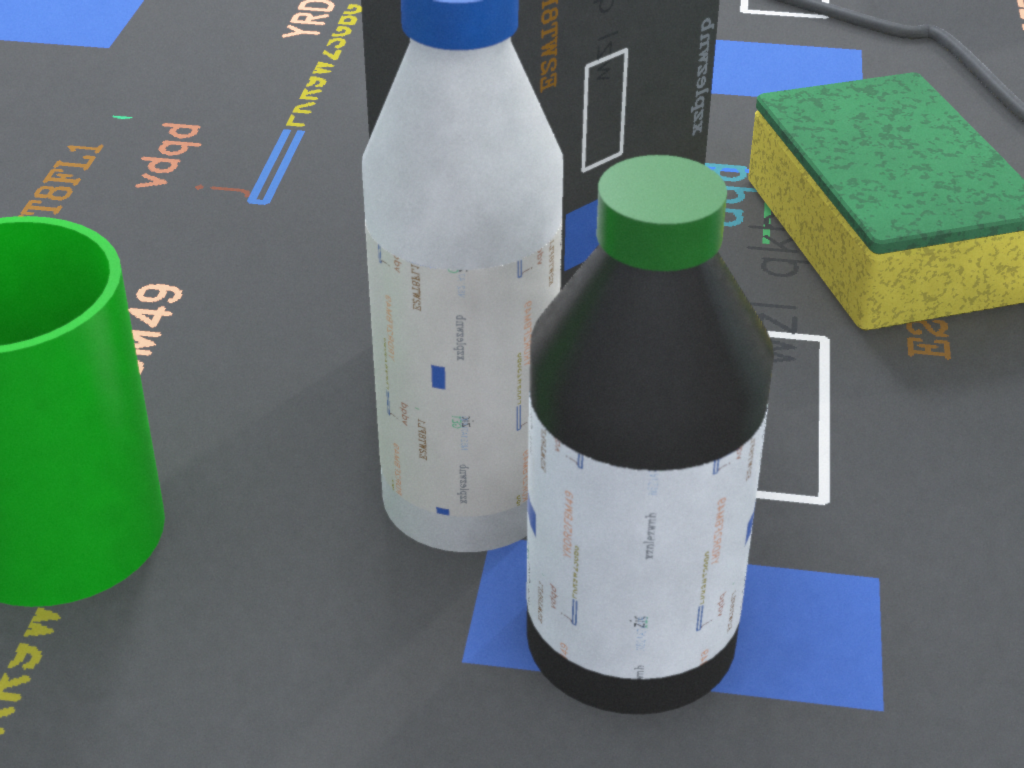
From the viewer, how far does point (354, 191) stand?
66.5 cm

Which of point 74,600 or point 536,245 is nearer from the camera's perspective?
point 536,245

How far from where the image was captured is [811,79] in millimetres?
740

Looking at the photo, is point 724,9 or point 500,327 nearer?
point 500,327

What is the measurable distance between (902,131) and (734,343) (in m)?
0.265

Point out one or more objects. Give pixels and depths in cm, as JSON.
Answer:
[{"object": "bottle", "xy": [644, 449], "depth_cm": 39.4}]

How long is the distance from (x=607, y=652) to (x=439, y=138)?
0.470 feet

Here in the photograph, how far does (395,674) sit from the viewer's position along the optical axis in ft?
1.527

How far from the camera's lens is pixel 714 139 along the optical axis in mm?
698

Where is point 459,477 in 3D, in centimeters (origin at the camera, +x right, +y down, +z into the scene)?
(-1.5, 2.8, 48.4)

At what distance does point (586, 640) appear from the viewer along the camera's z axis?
0.441m

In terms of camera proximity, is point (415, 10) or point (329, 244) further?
point (329, 244)

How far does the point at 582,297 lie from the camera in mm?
395

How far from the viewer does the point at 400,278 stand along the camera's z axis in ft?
1.465

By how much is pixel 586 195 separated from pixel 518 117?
10.7 cm

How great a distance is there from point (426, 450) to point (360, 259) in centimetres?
16.4

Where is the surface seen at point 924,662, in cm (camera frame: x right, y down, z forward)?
(11.8, 8.0, 46.9)

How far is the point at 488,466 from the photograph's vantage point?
1.584ft
